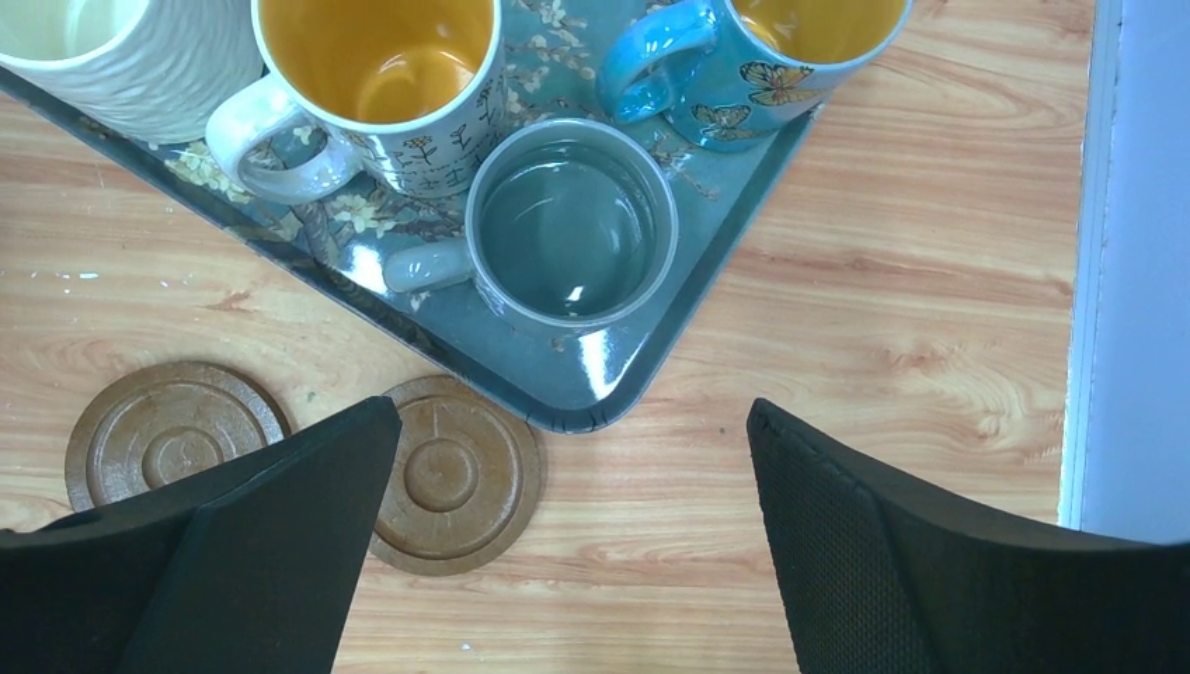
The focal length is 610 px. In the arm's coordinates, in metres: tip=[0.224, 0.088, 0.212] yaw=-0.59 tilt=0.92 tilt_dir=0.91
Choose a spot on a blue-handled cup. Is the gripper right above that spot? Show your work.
Blue-handled cup: at (729, 63)
Where the gripper would land: (548, 384)
Gap right in the image ≈ 0.073 m
Gap up in the image ≈ 0.138 m
Image right, in the arm's axes = (cos(yaw), sin(yaw)) = (cos(-0.59), sin(-0.59)) = (0.831, -0.556)
Image up, in the arm's axes = (-sin(yaw), cos(yaw)) = (0.556, 0.831)
Move = gap right × image right + gap up × image up = 0.073 × (0.831, -0.556) + 0.138 × (0.556, 0.831) = (0.137, 0.074) m
New position = tip + move = (0.224, 0.088) + (0.137, 0.074) = (0.361, 0.162) m
Distance to move = √(0.137² + 0.074²) = 0.156 m
Lined up (within 0.02 m)? 0.156 ≥ 0.02, so no
